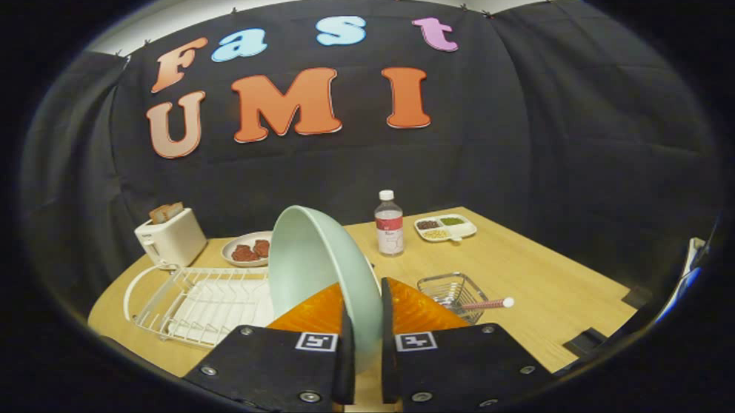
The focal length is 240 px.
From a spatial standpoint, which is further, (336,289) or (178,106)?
(178,106)

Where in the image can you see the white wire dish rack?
(195, 300)

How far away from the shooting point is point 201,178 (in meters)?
0.686

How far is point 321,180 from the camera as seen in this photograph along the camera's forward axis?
75.4 cm

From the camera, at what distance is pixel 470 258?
0.493 m

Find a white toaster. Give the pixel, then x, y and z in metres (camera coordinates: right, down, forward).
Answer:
[170,237], at (-0.501, 0.100, 0.466)

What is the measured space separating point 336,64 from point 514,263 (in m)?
0.811

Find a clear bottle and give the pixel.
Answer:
(389,224)

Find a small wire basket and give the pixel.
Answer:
(450,289)

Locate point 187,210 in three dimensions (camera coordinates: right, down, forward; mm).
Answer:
(-537, 21, 584)

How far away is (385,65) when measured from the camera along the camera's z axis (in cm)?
67.4

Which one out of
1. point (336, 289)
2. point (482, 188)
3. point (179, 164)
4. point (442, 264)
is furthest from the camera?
point (482, 188)

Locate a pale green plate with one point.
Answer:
(314, 268)

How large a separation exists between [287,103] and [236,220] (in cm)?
47.8

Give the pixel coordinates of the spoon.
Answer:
[490, 304]

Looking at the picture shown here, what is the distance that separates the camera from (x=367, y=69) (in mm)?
670

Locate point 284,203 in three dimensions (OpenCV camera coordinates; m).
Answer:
(-0.271, -0.011, 0.758)

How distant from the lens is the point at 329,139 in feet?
2.364

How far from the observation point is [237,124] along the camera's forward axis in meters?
0.658

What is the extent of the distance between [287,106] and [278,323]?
744mm

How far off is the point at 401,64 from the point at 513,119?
0.501 metres

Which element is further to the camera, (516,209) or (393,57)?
(516,209)

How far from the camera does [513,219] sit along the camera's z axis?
89.4 centimetres
